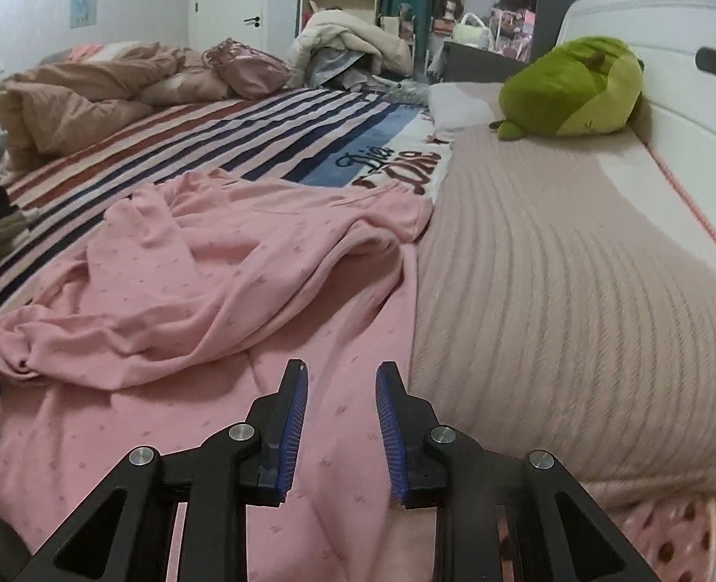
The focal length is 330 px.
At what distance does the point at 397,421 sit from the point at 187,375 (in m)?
0.16

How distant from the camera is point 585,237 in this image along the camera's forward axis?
0.668ft

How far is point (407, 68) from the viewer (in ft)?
5.18

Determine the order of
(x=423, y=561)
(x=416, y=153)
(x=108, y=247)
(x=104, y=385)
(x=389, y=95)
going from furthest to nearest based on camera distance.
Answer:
1. (x=389, y=95)
2. (x=416, y=153)
3. (x=108, y=247)
4. (x=104, y=385)
5. (x=423, y=561)

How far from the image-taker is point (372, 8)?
1.96 metres

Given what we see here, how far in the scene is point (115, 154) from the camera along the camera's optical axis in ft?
1.74

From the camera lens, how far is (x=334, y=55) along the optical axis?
4.775 ft

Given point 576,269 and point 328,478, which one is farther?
point 576,269

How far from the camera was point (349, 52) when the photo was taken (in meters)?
1.44

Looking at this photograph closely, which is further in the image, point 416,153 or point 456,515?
point 416,153

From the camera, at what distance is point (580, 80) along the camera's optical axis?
36.1 cm

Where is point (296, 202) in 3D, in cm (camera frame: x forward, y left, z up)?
(39.4, 7.6, 10.9)

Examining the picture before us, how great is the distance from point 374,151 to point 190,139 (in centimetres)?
40.2

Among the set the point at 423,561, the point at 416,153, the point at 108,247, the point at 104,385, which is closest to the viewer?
the point at 423,561

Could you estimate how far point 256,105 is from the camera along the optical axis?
2.809 feet

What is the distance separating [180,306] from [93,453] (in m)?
0.12

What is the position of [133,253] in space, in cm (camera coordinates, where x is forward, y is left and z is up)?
(26.0, 21.1, 3.6)

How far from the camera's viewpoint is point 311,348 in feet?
0.66

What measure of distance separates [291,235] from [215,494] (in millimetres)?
190

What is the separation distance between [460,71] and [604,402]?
1.40m

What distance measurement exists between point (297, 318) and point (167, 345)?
3.47 inches

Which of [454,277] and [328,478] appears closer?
[328,478]

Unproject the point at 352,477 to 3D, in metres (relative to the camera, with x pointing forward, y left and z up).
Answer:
(0.138, 0.001, -0.087)
